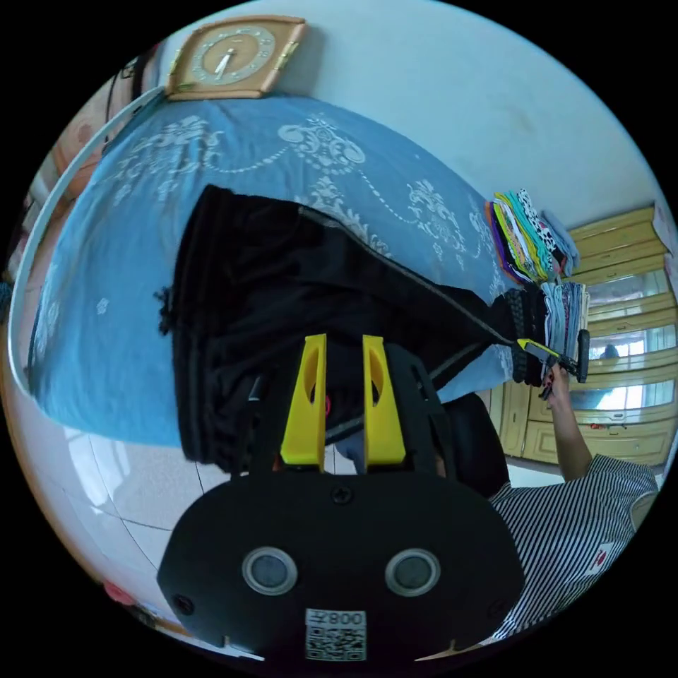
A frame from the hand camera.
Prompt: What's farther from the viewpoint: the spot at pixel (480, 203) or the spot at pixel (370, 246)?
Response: The spot at pixel (480, 203)

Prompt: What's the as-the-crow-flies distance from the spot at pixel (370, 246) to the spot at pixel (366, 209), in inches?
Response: 6.1 in

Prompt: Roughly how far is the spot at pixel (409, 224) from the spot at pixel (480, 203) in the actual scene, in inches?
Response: 46.0 in

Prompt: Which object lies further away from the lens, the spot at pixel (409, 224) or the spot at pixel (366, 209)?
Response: The spot at pixel (409, 224)

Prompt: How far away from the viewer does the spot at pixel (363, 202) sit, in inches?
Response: 23.0 in

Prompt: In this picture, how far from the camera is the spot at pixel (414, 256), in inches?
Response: 25.8 in

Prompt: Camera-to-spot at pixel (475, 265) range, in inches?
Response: 34.3 in

